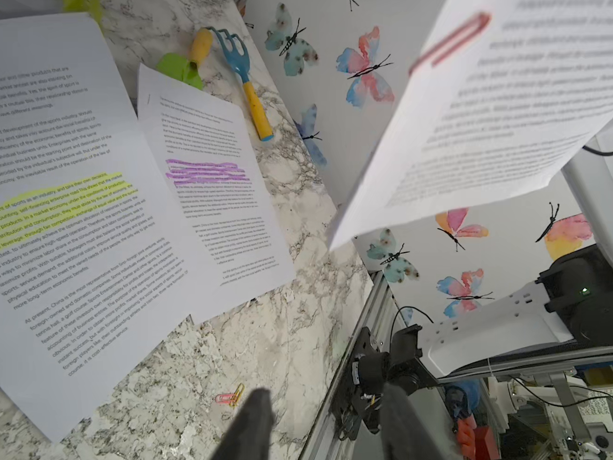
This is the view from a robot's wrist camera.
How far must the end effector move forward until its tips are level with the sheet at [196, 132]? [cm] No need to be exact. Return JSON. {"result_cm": 40}
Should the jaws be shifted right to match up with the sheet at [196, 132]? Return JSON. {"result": false}
